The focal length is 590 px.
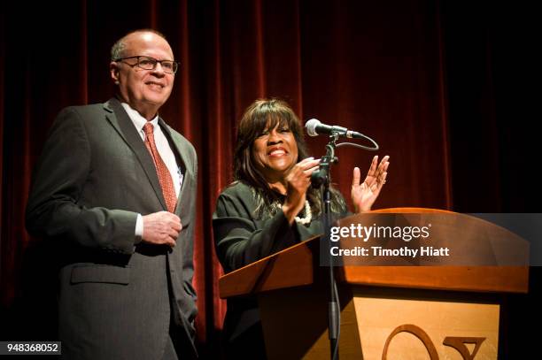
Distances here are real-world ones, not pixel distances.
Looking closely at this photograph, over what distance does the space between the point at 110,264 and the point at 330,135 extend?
80 centimetres

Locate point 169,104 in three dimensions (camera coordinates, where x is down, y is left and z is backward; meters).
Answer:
(-0.37, 0.49, -2.89)

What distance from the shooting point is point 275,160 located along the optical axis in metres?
2.37

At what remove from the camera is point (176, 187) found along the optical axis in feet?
6.97

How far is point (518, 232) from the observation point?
8.35 ft

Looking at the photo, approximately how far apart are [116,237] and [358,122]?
1.74m

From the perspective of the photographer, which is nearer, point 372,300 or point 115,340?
point 372,300

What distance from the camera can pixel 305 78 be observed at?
126 inches

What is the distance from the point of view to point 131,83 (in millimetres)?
2166

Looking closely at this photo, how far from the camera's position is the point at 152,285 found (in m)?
1.91

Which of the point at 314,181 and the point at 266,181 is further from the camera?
the point at 266,181

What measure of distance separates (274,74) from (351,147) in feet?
1.85

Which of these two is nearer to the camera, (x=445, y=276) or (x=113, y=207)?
(x=445, y=276)

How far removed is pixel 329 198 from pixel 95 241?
738mm

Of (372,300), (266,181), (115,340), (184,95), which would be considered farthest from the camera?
(184,95)

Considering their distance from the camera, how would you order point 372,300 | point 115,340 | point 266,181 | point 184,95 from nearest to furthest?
1. point 372,300
2. point 115,340
3. point 266,181
4. point 184,95

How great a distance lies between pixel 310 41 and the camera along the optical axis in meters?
3.23

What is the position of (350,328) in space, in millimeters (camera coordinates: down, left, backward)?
(349, -186, -1394)

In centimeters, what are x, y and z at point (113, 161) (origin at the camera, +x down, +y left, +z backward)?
(-6, 51, -194)

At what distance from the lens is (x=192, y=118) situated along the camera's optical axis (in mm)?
2926

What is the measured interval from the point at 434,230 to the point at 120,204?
1.02m

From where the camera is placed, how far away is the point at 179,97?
2887 mm

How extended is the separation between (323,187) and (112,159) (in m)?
0.74
